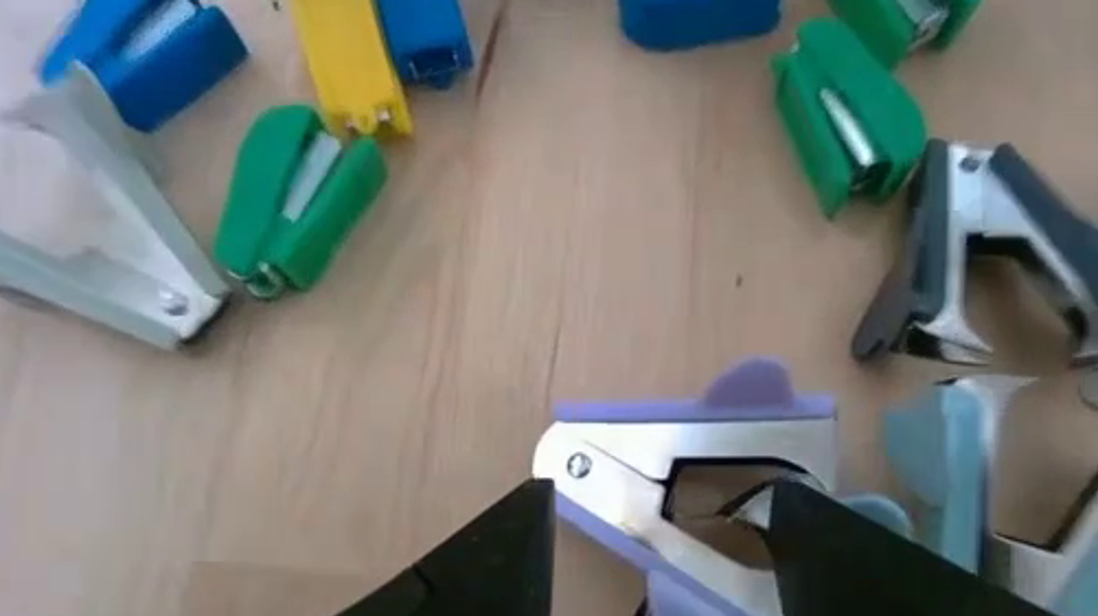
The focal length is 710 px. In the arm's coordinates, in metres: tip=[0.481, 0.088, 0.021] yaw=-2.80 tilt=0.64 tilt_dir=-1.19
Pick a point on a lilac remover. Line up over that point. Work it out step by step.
Lilac remover: pixel (641, 441)
Going straight down, the gripper lands at: (668, 527)
Offset right in the image ≈ -0.005 m
Offset up in the image ≈ 0.016 m
Image right, in the arm's axes = (cos(yaw), sin(yaw)) = (cos(-2.80), sin(-2.80)) = (-0.942, -0.335)
Image up, in the arm's axes = (-sin(yaw), cos(yaw)) = (0.335, -0.942)
Move = offset right × image right + offset up × image up = -0.005 × (-0.942, -0.335) + 0.016 × (0.335, -0.942) = (0.010, -0.013) m
Target = tip + move = (0.481, 0.088) + (0.010, -0.013) = (0.491, 0.075) m
Length of the move = √(0.010² + (-0.013)²) = 0.016 m
Lined up to begin with (within 0.02 m)? 0.016 < 0.02, so yes
